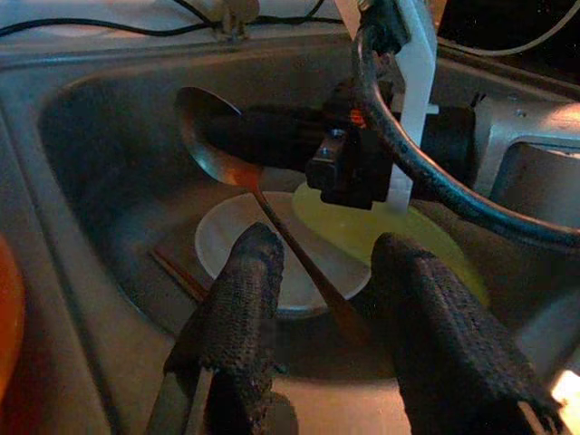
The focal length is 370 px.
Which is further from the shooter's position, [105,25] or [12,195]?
[105,25]

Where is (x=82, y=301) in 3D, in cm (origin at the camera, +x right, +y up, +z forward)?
(-7.4, -2.8, 12.8)

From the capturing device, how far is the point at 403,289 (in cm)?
7.8

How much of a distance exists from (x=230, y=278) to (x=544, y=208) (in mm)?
134

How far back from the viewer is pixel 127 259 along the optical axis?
13.71 inches

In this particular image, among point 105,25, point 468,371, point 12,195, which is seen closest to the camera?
point 468,371

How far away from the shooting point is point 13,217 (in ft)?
0.52

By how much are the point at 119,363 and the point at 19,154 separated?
0.516 feet

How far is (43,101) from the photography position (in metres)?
0.27

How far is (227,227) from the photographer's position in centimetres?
35.2

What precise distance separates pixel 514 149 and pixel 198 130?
0.17 meters

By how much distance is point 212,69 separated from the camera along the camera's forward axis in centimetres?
39.1

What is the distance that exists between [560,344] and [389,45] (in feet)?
0.41

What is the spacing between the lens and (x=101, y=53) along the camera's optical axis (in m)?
0.34

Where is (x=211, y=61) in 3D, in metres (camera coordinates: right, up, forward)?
(-0.087, 0.170, 0.389)

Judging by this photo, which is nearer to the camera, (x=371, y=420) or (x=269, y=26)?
(x=371, y=420)

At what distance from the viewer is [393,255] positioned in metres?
0.09
